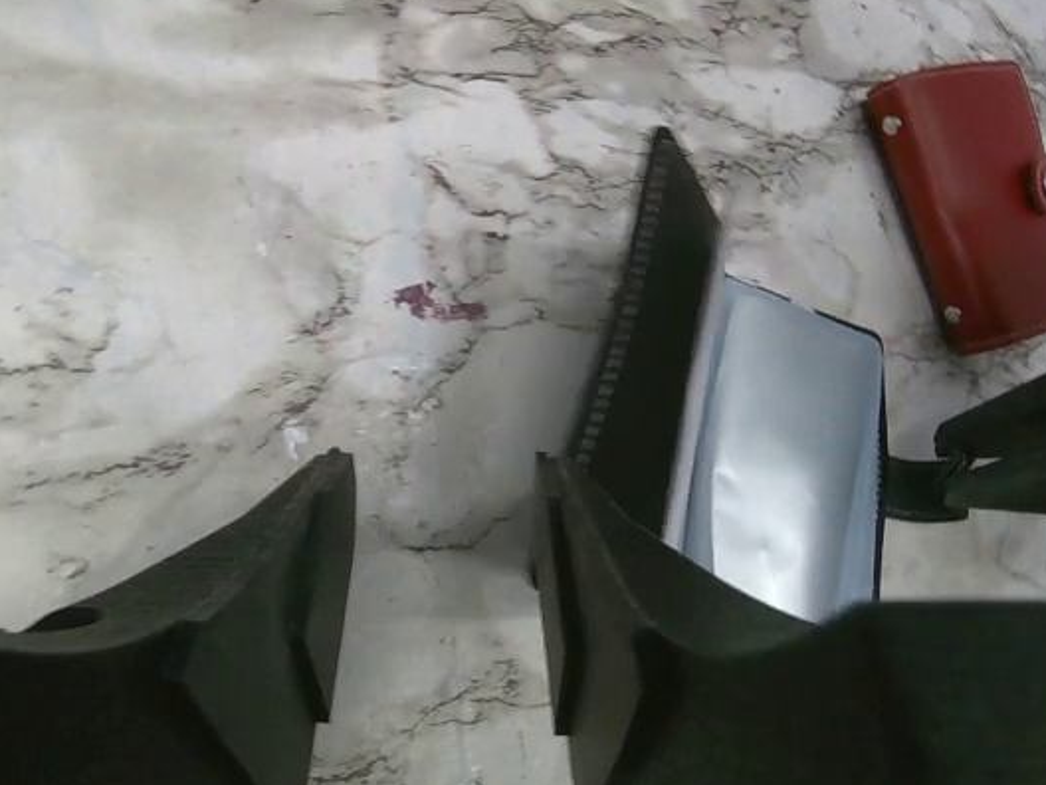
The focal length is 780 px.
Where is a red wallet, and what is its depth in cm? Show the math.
Pixel: (1007, 272)
Endpoints: (934, 68), (1031, 336)
Span in pixels = sqrt((1031 - 934)^2 + (336 - 68)^2) = 285 px
Real span: about 10.4 cm
Depth = focal length * real span / span in pixels = 780 * 10.4 / 285 = 28.5 cm
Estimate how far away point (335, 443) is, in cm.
18.2
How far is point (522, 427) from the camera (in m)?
0.20
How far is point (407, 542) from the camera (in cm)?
18.5
